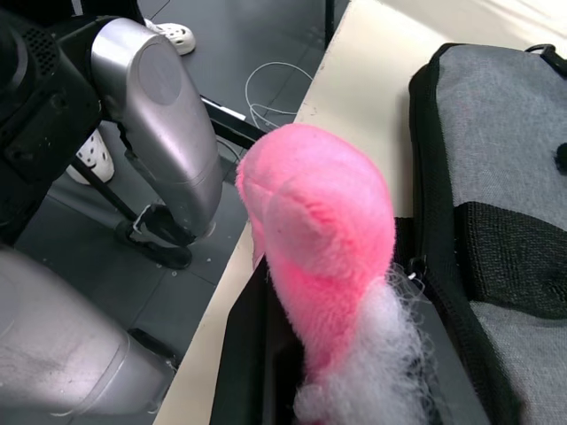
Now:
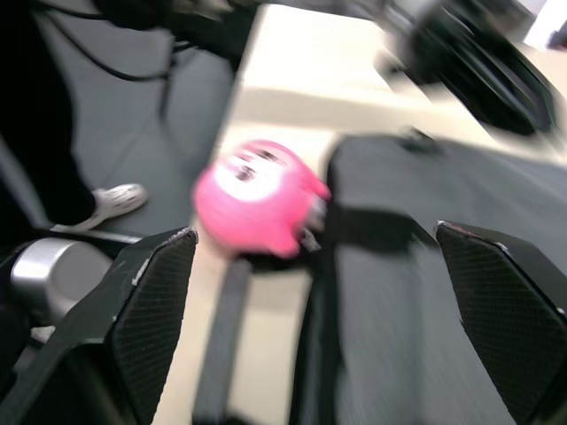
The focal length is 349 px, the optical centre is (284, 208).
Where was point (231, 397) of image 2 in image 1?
hidden
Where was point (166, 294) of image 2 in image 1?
on the gripper
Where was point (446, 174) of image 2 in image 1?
out of view
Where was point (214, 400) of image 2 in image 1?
hidden
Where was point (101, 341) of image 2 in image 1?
on the gripper
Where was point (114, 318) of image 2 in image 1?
on the gripper
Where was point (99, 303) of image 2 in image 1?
on the gripper
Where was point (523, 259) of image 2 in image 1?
on the gripper
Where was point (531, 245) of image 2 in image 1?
on the gripper
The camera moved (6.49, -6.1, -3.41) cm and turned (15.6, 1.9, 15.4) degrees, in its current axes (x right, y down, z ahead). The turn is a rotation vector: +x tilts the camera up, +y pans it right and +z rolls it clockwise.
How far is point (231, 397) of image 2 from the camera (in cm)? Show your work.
In image 1: hidden, so can't triangulate
Depth ≈ 19.0 cm
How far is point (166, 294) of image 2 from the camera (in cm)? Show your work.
In image 1: it moves with the camera, so can't triangulate
Depth ≈ 7.8 cm
